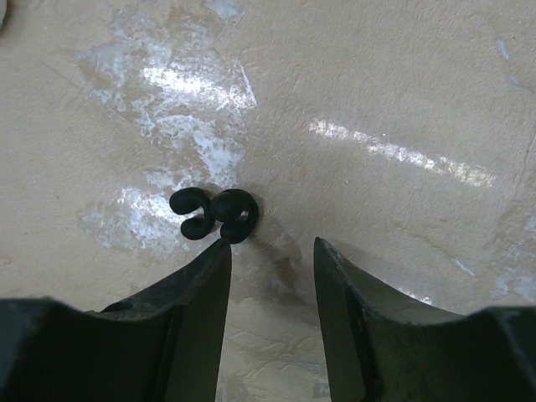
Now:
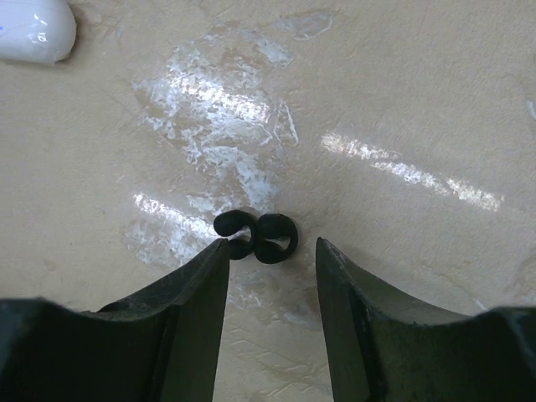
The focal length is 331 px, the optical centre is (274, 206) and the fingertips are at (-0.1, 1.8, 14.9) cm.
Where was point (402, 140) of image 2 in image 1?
[367, 93]
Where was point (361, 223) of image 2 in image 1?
[329, 186]
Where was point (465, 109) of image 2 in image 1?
[432, 54]
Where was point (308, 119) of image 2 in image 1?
[265, 78]
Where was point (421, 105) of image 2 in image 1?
[385, 54]
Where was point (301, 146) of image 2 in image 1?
[259, 109]
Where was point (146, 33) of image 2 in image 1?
out of view
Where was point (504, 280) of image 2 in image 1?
[483, 236]
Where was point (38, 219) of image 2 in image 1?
out of view
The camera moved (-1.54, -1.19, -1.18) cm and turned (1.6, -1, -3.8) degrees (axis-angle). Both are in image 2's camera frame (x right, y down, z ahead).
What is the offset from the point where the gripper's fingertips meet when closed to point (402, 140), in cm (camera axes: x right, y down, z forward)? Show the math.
Match in image 1: (367, 93)
Lens distortion: small
Corrected for the turn = (367, 93) rotated by (-1.6, 1, 3.8) degrees = (379, 109)
Parallax in y = 109 − 140 = -31 px
Pixels from centre = 109 − 206 = -97 px
Depth = (focal length × move down − pixels from centre × move ahead) ÷ parallax = (331 × (-1.19) − (-97) × (-1.18)) ÷ (-31) = (-393.89 − 114.46) ÷ (-31) = -508.35 ÷ (-31) = 16.4 cm
Right of the camera = (x − centre x) × depth ÷ focal length = (402 − 274) × 16.4 ÷ 331 = 6.3 cm
Down from the camera = (y − centre y) × depth ÷ focal length = (140 − 206) × 16.4 ÷ 331 = -3.3 cm
From the fingertips = (right, down, depth) − fingertips = (6.3, -3.3, 16.4) − (-0.1, 1.8, 14.9) = (6.4, -5.1, 1.5) cm
Between the fingers? no
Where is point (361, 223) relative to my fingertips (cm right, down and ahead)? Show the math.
Match in image 1: (329, 186)
Lens distortion: small
Corrected for the turn = (329, 186) rotated by (-1.6, 1, 3.8) degrees = (336, 199)
Parallax in x = 336 − 361 = -25 px
Pixels from centre = 336 − 274 = 62 px
Depth = (focal length × move right − pixels from centre × move ahead) ÷ parallax = (331 × (-1.54) − 62 × (-1.18)) ÷ (-25) = (-509.74 − (-73.16)) ÷ (-25) = -436.58 ÷ (-25) = 17.5 cm
Right of the camera = (x − centre x) × depth ÷ focal length = (361 − 274) × 17.5 ÷ 331 = 4.6 cm
Down from the camera = (y − centre y) × depth ÷ focal length = (223 − 206) × 17.5 ÷ 331 = 0.9 cm
From the fingertips = (right, down, depth) − fingertips = (4.6, 0.9, 17.5) − (-0.1, 1.8, 14.9) = (4.7, -0.9, 2.6) cm
Between the fingers? no
